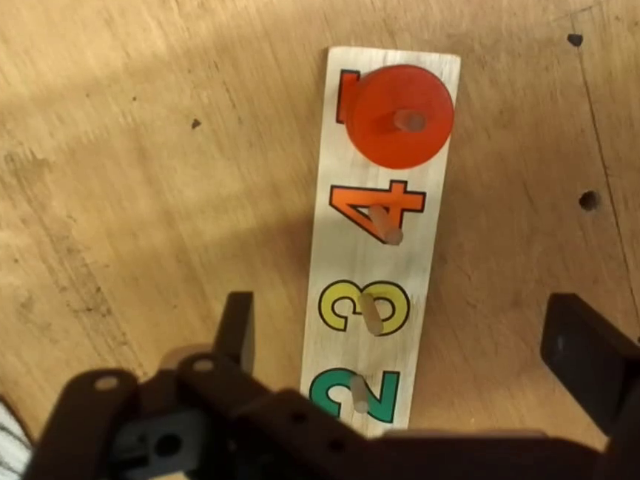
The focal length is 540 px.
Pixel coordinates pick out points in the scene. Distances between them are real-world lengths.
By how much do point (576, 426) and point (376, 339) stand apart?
0.113 m

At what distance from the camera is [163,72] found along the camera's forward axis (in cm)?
22.7

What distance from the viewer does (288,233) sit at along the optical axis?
9.76 inches

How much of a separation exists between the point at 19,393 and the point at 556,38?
29.9 centimetres

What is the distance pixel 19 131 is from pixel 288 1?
0.424 feet

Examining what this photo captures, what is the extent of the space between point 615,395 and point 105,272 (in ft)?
0.688

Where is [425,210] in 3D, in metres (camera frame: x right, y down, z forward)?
(0.047, -0.013, 0.245)

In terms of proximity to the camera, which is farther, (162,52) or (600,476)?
(162,52)

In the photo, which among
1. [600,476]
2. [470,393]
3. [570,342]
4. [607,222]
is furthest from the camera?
[470,393]

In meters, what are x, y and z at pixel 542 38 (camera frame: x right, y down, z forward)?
(0.092, -0.084, 0.228)

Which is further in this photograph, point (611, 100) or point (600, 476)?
point (611, 100)

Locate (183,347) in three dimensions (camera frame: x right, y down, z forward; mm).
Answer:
(-66, 52, 257)

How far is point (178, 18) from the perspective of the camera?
0.222 metres

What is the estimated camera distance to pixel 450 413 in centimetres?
27.5

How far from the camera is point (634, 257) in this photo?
255 mm

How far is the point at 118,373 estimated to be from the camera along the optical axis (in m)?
0.108

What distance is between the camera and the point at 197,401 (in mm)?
106

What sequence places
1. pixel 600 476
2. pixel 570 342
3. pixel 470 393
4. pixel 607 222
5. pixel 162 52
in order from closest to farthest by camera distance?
1. pixel 600 476
2. pixel 570 342
3. pixel 162 52
4. pixel 607 222
5. pixel 470 393

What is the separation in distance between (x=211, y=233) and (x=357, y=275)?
7.1cm

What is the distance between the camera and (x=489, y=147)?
0.240 m

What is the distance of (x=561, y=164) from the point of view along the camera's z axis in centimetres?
24.2
